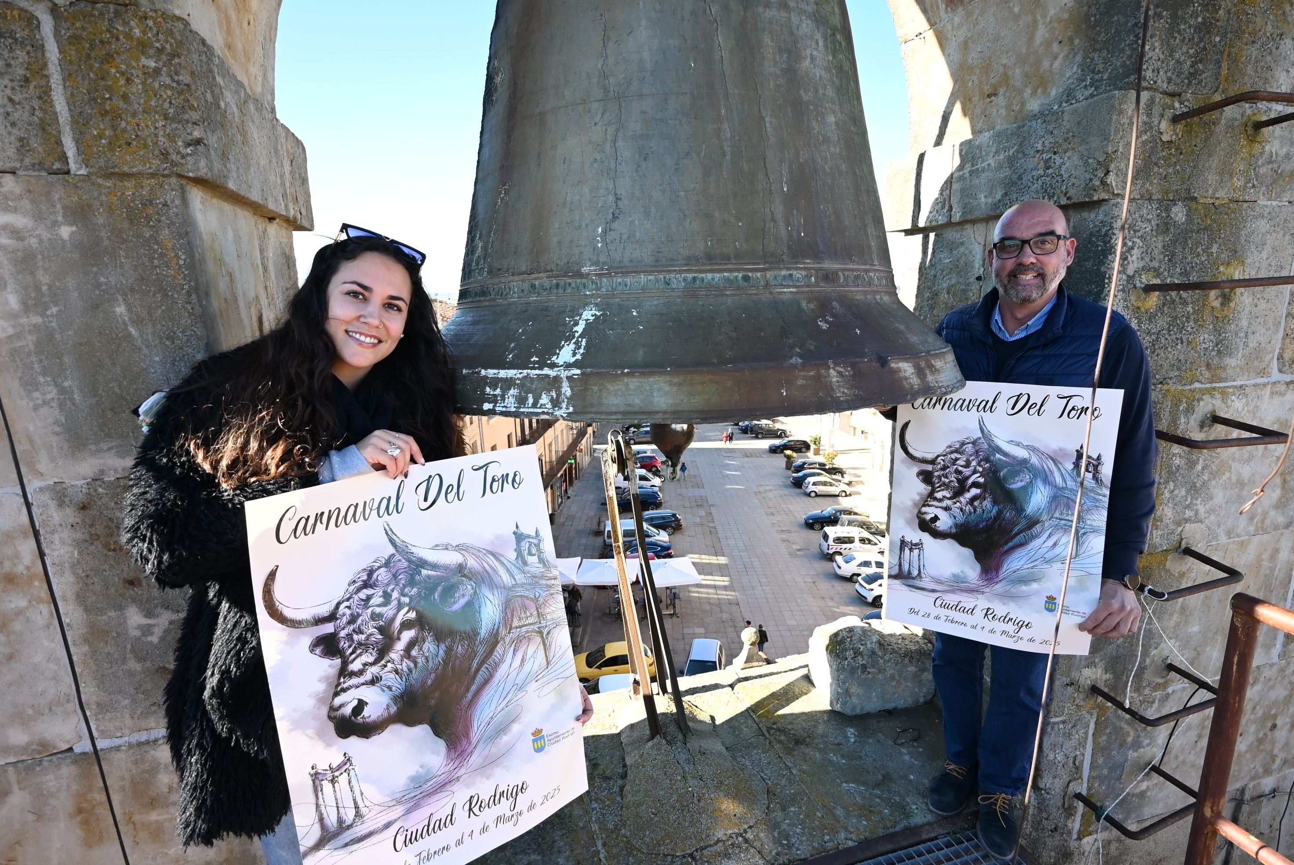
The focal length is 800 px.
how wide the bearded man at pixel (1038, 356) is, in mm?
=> About 609 millimeters.
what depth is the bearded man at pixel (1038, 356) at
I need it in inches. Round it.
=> About 83 inches.
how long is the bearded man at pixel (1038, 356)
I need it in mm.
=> About 1711 millimeters.
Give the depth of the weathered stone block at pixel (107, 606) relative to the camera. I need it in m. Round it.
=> About 1.86 meters.
